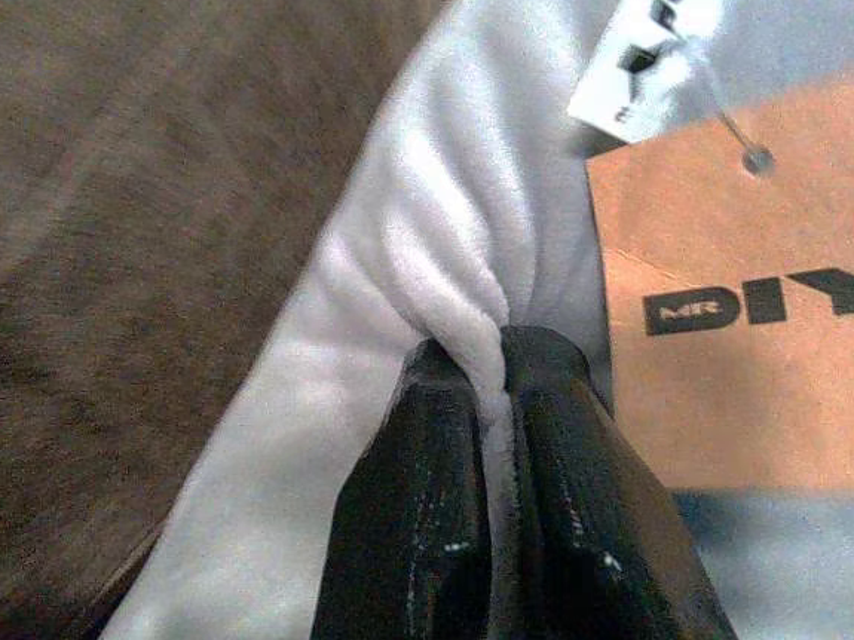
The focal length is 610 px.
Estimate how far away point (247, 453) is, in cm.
11.6
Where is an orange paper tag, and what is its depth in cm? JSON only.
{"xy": [755, 291], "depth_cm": 8.3}
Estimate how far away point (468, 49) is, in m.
0.103
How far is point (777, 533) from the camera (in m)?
0.085
